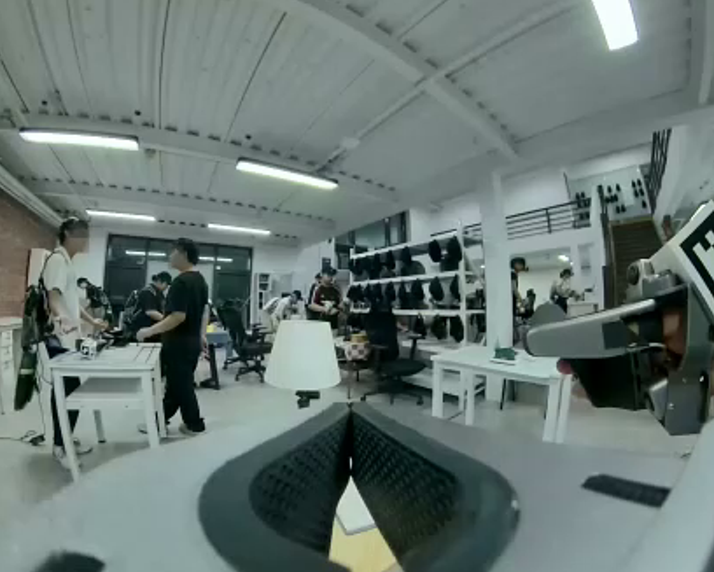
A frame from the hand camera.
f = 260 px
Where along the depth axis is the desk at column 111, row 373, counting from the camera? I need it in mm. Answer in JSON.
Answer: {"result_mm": 1022}
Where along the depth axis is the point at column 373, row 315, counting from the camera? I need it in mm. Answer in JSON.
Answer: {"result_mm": 3117}
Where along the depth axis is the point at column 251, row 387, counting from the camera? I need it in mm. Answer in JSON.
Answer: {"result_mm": 3232}
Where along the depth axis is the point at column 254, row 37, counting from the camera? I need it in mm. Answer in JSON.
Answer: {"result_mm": 1337}
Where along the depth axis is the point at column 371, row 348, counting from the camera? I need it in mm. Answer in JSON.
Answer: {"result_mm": 2931}
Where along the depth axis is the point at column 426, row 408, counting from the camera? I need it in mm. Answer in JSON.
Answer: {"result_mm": 2750}
